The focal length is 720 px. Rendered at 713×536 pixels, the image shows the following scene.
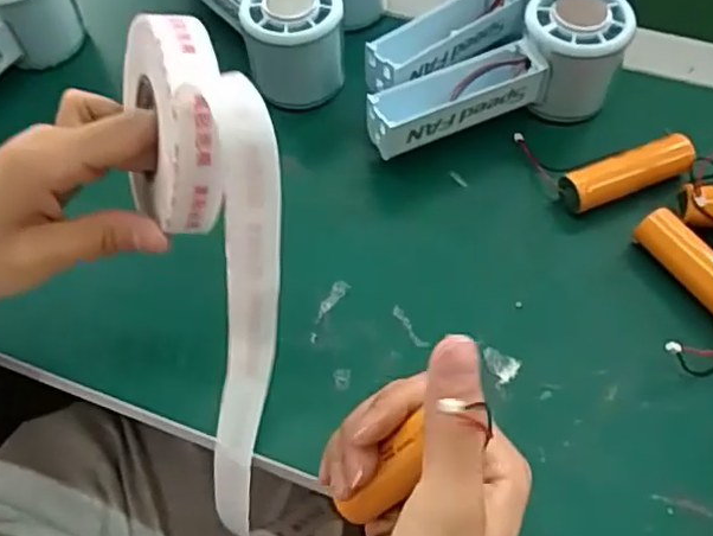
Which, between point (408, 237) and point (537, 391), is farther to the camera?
point (408, 237)

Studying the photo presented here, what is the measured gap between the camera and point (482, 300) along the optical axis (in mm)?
365

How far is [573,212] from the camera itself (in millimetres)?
389

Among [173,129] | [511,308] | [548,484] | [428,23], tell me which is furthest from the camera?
[428,23]

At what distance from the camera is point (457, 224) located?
0.392 m

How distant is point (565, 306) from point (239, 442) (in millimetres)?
172

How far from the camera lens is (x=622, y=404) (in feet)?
1.106

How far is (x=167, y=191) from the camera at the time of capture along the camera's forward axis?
0.858 ft

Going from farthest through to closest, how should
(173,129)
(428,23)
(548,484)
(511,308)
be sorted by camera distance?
(428,23), (511,308), (548,484), (173,129)

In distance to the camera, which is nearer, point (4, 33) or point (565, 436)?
point (565, 436)

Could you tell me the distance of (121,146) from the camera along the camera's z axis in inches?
10.61

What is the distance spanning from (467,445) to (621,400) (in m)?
0.148

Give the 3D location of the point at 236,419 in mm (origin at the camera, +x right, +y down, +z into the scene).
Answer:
(-54, 68, 328)

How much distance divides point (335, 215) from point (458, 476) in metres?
0.205

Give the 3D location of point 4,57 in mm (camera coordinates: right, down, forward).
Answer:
(-216, -129, 438)

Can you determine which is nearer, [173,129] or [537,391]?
[173,129]

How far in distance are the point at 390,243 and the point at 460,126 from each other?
78mm

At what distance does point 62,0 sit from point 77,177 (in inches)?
9.28

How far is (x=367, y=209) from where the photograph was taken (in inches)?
15.77

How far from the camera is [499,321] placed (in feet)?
1.178

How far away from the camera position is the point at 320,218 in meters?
0.397

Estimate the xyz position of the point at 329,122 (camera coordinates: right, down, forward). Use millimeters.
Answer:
(-16, -88, 434)

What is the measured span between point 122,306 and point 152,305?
0.050 ft
